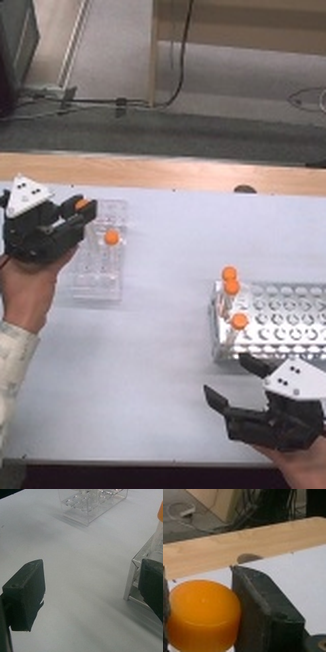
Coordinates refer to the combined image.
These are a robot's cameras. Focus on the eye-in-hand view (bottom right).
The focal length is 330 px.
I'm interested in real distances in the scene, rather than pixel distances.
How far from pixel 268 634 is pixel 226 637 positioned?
1.8cm

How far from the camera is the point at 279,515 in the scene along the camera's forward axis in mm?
1652

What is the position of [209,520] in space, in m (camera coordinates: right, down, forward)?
(-0.204, -0.287, 1.952)

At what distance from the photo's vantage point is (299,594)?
1.433 feet

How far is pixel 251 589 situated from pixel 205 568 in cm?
37.5

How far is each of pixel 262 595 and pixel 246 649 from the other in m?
0.016

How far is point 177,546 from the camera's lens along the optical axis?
49.3cm

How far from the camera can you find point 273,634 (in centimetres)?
8.0

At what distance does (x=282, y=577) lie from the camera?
458 millimetres

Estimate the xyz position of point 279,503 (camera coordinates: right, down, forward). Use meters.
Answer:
(0.143, -0.299, 1.600)

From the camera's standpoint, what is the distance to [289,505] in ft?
5.374

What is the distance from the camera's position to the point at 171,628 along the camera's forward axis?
92 mm

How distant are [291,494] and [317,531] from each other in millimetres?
1001

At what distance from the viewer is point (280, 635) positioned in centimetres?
8.1

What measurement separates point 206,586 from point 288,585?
347 millimetres

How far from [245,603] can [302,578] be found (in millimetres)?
377

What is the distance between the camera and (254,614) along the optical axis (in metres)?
0.089

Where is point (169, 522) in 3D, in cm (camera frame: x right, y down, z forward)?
(-42.1, -27.5, 186.5)
